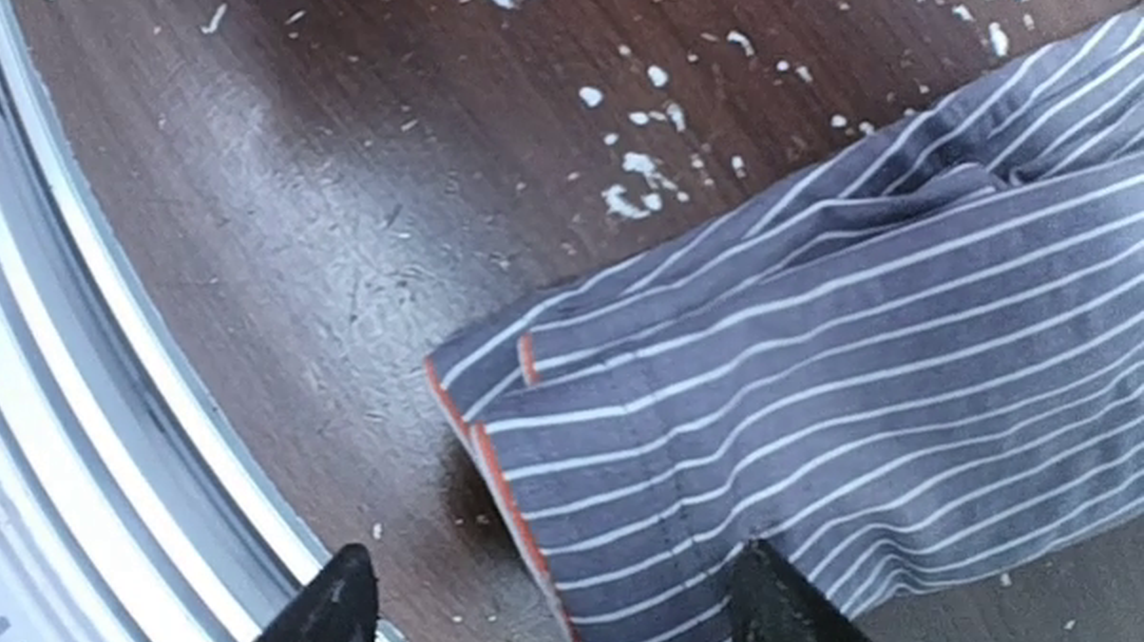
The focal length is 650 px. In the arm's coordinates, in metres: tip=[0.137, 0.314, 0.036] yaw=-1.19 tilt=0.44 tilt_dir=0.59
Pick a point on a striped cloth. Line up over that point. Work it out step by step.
Striped cloth: at (875, 371)
Spot straight below the gripper: (554, 580)
Offset right in the picture ≈ 0.051 m
Offset up in the picture ≈ 0.031 m
Picture right, in the arm's axes = (cos(yaw), sin(yaw)) = (cos(-1.19), sin(-1.19)) = (0.372, -0.928)
Picture up, in the arm's axes = (-sin(yaw), cos(yaw)) = (0.928, 0.372)
Move = offset right × picture right + offset up × picture up = 0.051 × (0.372, -0.928) + 0.031 × (0.928, 0.372) = (0.048, -0.036) m
Target = tip + move = (0.137, 0.314) + (0.048, -0.036) = (0.185, 0.278) m
Length of the move = √(0.048² + (-0.036)²) = 0.060 m
Lined up already (within 0.02 m)? 0.060 ≥ 0.02, so no
